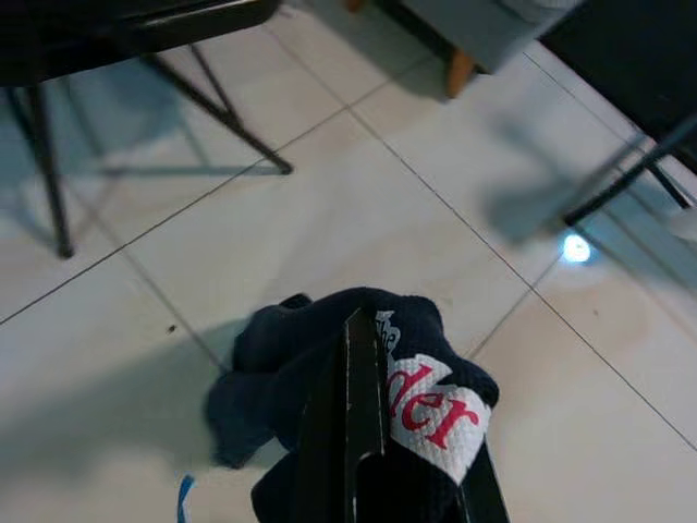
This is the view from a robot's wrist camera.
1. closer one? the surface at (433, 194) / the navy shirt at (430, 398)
navy shirt at (430, 398)
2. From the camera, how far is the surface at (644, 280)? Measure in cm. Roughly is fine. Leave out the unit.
104
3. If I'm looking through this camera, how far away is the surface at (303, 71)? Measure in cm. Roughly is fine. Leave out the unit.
104
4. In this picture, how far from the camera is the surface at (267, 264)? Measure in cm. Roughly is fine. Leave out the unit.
85
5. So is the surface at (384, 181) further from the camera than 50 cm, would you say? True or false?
true
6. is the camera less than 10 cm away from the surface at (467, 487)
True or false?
true
